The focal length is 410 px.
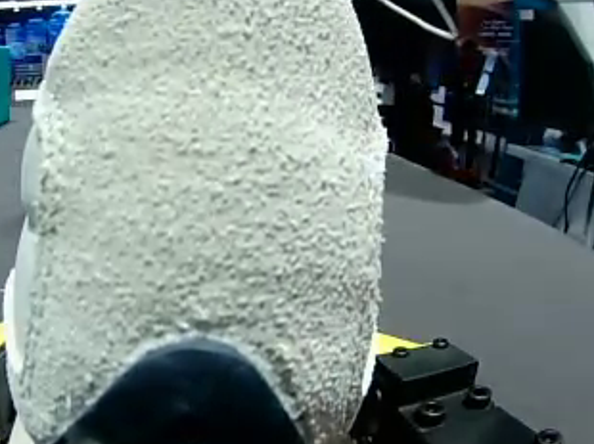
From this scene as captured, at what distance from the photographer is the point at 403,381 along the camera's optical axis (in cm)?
7.3

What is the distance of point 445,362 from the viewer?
79mm

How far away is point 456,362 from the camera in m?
0.079

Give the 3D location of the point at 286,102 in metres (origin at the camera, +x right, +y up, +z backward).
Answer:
(-0.001, 0.018, -0.059)

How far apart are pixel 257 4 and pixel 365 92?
2.2cm

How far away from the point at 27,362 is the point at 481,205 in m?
0.413

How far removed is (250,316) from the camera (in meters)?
0.056

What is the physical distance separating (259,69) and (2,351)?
3.22 inches

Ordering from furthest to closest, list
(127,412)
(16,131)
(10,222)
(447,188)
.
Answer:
(16,131) → (447,188) → (10,222) → (127,412)

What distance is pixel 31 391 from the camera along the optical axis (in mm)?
49

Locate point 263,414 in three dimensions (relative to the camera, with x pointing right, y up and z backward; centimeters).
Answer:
(-0.3, -2.7, -5.3)

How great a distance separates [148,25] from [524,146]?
1.394 m

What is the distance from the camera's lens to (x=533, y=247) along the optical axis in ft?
0.964

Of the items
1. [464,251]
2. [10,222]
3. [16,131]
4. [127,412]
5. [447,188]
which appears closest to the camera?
[127,412]

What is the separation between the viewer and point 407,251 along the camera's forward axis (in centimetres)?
26.5

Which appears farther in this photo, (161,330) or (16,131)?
(16,131)

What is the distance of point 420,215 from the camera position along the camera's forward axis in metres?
0.340

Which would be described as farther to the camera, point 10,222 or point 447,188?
point 447,188

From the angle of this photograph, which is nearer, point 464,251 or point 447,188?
point 464,251

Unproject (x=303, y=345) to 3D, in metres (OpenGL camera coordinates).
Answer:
(0.002, -0.019, -0.059)

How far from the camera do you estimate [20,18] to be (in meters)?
3.714

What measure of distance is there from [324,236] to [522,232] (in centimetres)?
33.1
